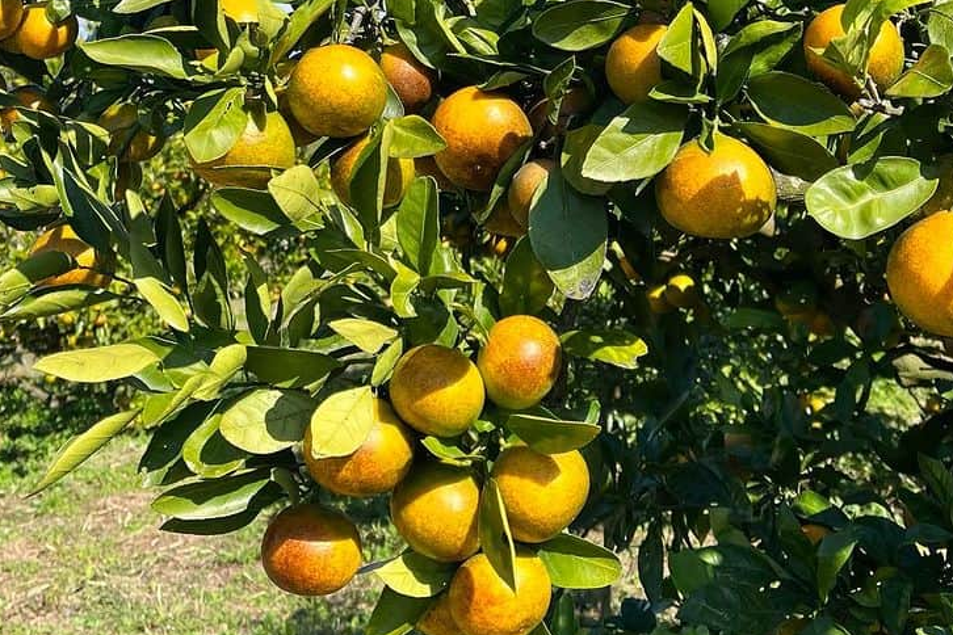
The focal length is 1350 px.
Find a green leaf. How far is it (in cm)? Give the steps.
Location: (868, 196)
Edge pixels: (809, 211), (936, 179)
Apparent span = sqrt((936 - 809)^2 + (211 - 179)^2) = 131 px
Real span: about 7.2 cm
Distance from the camera = focal length * real span / apparent span = 1350 * 7.2 / 131 = 74.2 cm
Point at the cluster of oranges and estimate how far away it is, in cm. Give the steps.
Location: (444, 488)
Edge pixels: (331, 592), (561, 349)
Apparent span = sqrt((561 - 331)^2 + (592 - 349)^2) = 335 px
Real span: about 20.2 cm
Distance from the camera = focal length * real span / apparent span = 1350 * 20.2 / 335 = 81.4 cm
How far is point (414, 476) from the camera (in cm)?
82.8
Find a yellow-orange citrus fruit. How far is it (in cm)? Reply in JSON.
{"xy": [940, 280], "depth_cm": 76.4}
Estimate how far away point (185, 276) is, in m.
0.918
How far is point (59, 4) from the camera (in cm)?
109.6
